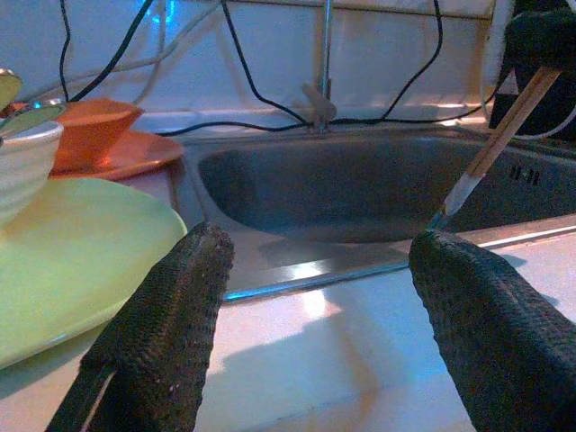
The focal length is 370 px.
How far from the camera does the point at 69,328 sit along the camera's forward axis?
0.128 m

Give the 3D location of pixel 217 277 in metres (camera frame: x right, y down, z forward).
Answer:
(-0.018, 0.014, 0.091)

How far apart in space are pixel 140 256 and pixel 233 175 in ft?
1.081

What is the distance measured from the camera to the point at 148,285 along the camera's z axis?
0.070 meters

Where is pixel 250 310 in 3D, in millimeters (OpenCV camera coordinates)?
(-19, 42, 169)

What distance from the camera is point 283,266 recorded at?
210 millimetres

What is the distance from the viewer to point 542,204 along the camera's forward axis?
484 mm

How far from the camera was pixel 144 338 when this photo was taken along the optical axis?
0.196ft

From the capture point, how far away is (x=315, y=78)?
23.63 inches

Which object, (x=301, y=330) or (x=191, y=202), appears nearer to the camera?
(x=301, y=330)

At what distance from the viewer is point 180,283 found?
70mm

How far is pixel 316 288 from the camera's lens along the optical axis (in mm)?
187

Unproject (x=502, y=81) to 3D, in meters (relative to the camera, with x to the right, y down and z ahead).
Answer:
(0.351, -0.232, 0.593)

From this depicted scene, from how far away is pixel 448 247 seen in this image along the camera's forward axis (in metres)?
0.084

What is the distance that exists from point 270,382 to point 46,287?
0.119 metres

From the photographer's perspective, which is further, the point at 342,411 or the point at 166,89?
the point at 166,89

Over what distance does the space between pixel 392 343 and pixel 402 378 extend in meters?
0.019

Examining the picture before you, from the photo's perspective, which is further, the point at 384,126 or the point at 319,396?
the point at 384,126

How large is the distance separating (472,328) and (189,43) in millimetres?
567

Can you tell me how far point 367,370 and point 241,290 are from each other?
7.1 centimetres

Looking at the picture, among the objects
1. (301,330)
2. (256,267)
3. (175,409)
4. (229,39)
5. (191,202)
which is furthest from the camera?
(229,39)

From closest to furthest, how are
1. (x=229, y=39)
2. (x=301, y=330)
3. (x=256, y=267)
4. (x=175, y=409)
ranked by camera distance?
(x=175, y=409)
(x=301, y=330)
(x=256, y=267)
(x=229, y=39)

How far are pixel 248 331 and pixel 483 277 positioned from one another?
0.107 metres
